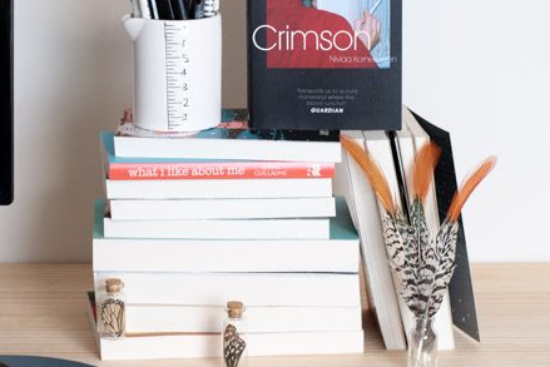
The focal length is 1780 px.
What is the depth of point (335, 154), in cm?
143.0
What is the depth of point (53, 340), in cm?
145.7
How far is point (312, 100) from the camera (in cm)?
146.3
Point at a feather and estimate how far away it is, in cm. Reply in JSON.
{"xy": [370, 172], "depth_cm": 143.0}
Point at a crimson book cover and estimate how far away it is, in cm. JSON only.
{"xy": [323, 8], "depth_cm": 145.1}
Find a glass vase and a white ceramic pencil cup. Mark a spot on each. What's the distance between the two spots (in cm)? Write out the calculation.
Glass vase: pixel (422, 350), depth ≈ 138.2 cm
White ceramic pencil cup: pixel (176, 73), depth ≈ 145.5 cm
Offset in the image plane ≈ 28.8 cm
Depth offset = 145.5 - 138.2 = 7.3 cm
Distance = √(offset in the image plane² + depth offset²) = √(28.8² + 7.3²) = 29.7 cm
